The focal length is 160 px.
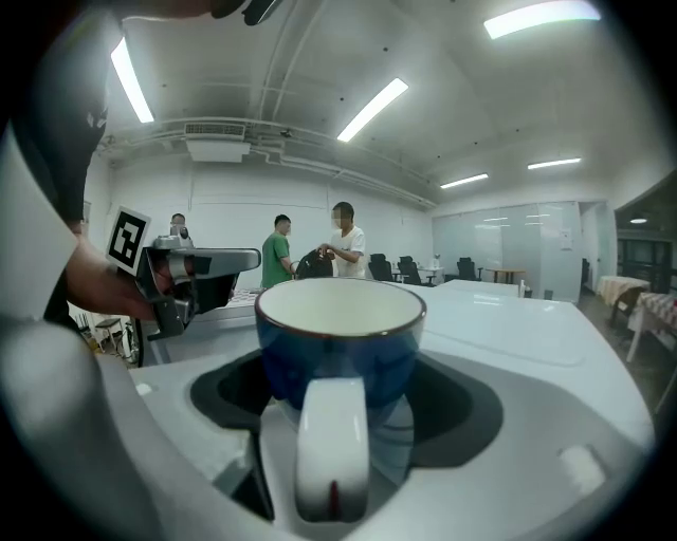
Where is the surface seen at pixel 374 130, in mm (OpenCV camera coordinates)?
(765, -2996, 2757)

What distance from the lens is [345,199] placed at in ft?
11.842

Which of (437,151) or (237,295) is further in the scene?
(437,151)

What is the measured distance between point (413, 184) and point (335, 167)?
10.529 feet

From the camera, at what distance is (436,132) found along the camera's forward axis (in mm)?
2580

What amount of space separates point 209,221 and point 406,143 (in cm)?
459.6

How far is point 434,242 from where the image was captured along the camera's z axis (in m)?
5.239

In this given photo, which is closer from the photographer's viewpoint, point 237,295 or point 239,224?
point 237,295

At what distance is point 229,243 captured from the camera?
2.535 meters

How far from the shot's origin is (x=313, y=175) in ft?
10.466

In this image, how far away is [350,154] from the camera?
10.972ft

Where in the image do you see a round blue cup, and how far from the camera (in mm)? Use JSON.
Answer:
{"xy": [339, 339], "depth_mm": 51}

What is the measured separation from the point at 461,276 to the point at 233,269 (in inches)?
209.44

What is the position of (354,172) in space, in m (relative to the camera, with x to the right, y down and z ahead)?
(0.313, -1.969, 2.957)

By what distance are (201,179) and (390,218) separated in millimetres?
4581

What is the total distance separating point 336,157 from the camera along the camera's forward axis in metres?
3.206

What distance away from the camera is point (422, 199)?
4.299m

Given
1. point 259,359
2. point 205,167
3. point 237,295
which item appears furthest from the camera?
point 205,167
